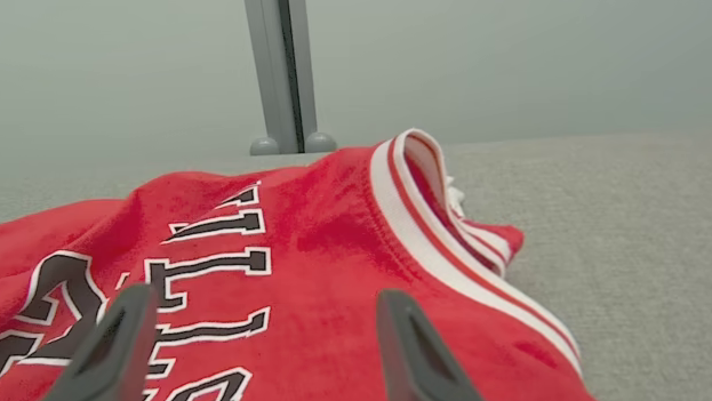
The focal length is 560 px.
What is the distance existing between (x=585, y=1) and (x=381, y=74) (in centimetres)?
21.4

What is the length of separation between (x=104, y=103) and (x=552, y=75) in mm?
529

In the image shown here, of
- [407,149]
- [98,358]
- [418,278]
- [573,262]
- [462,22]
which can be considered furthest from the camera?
[462,22]

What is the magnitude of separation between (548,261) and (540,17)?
0.427 meters

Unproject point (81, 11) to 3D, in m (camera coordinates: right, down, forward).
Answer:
(-0.315, -0.219, 0.634)

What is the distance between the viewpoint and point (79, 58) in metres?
0.662

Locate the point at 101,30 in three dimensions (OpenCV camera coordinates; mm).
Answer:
(-297, -200, 644)

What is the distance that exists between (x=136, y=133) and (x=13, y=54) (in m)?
0.174

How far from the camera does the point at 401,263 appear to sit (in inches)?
8.71

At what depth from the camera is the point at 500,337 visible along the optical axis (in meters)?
0.184

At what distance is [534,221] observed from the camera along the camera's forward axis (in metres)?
0.312

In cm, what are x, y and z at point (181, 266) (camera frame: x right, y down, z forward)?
(-8.3, 3.1, 25.7)

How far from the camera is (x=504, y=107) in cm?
68.7

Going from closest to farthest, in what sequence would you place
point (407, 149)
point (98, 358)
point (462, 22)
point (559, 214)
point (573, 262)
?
point (98, 358), point (407, 149), point (573, 262), point (559, 214), point (462, 22)

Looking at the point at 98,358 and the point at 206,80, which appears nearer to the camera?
the point at 98,358

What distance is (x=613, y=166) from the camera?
1.197 feet

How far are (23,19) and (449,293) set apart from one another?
65.5 centimetres

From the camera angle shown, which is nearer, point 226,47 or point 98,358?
point 98,358

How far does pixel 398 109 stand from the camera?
69.1 centimetres

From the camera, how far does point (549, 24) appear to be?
639 millimetres

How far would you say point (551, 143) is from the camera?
1.347ft

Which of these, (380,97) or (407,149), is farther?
(380,97)
